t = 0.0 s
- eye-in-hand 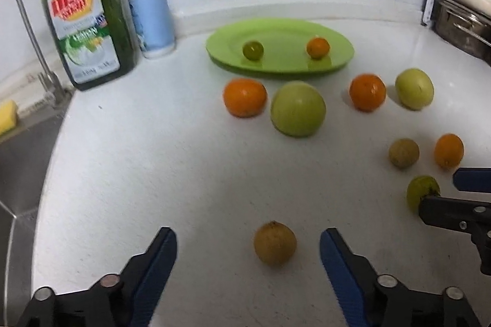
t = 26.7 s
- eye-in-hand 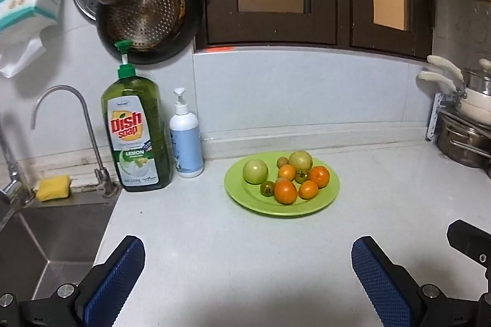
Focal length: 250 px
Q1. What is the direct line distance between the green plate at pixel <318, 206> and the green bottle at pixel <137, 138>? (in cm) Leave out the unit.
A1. 33.9

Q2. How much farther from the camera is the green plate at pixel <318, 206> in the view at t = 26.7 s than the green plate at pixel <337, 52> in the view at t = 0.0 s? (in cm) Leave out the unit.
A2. 8.0

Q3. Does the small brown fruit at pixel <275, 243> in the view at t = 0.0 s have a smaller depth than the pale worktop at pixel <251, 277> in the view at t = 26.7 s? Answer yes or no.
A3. Yes.

